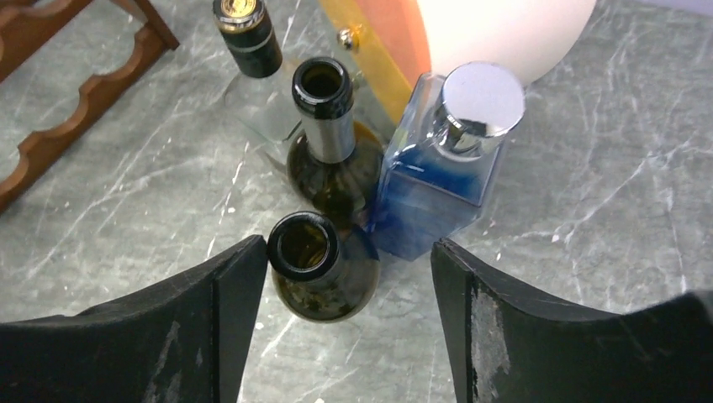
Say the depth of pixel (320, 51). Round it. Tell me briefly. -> I'd say 0.51 m.
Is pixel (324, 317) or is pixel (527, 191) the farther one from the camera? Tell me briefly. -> I think pixel (527, 191).
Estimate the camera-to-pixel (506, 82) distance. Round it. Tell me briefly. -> Pixel (506, 82) sits about 0.14 m away.
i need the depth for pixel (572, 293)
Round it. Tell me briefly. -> Depth: 0.43 m.
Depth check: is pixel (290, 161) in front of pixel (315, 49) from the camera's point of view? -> yes
